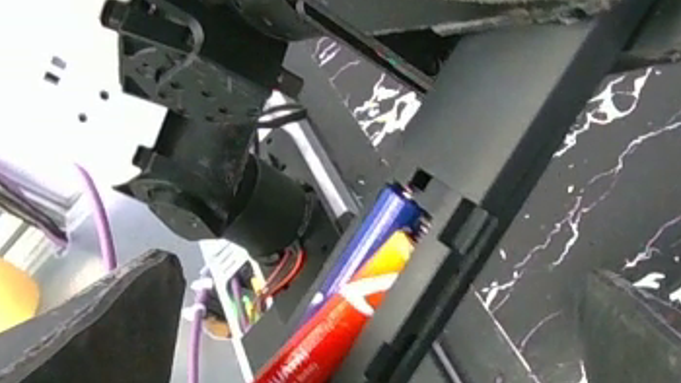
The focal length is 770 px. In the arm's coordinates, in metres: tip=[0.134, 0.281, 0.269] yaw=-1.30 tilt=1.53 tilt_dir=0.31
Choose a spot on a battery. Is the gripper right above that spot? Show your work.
Battery: at (292, 378)
Going straight down, the gripper lands at: (372, 292)
Offset right in the image ≈ -0.013 m
Offset up in the image ≈ -0.016 m
Image right, in the arm's axes = (cos(yaw), sin(yaw)) = (cos(-1.30), sin(-1.30)) = (0.267, -0.964)
Image up, in the arm's axes = (-sin(yaw), cos(yaw)) = (0.964, 0.267)
Move = offset right · image right + offset up · image up = -0.013 · (0.267, -0.964) + (-0.016) · (0.964, 0.267) = (-0.019, 0.008) m
New position = tip + move = (0.134, 0.281) + (-0.019, 0.008) = (0.115, 0.289) m
Distance to move = √((-0.019)² + 0.008²) = 0.021 m
Lined up (within 0.02 m)? 0.021 ≥ 0.02, so no
